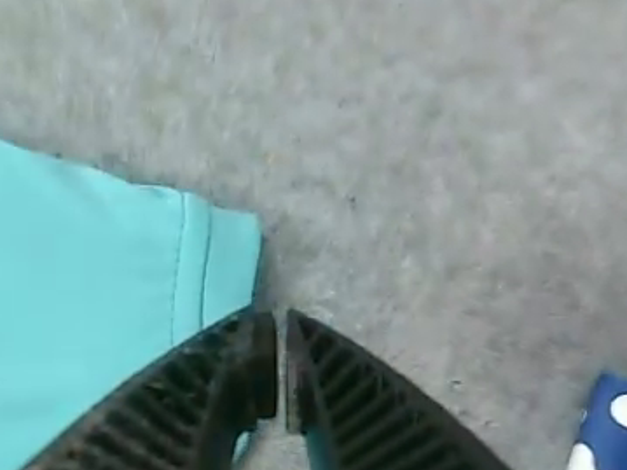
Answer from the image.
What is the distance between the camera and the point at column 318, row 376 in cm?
11.7
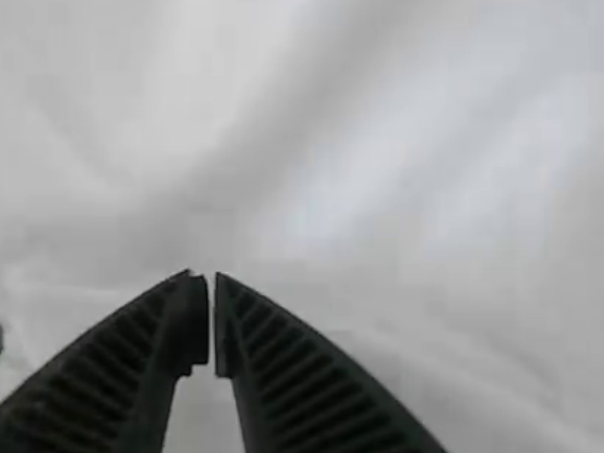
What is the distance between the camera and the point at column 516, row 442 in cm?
15.3
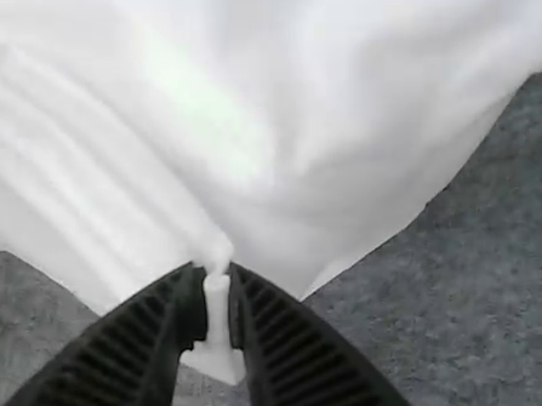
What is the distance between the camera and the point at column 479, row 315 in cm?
17.8
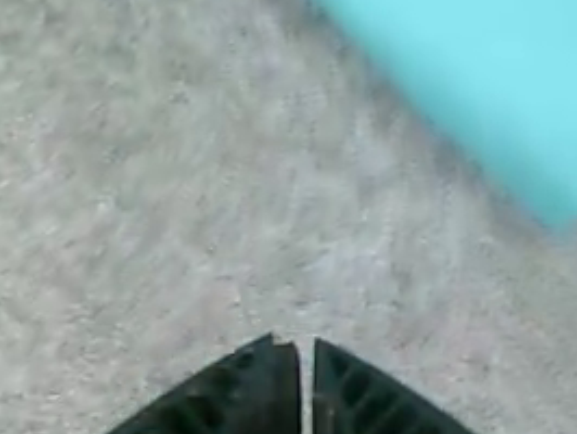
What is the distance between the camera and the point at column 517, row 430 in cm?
24.9
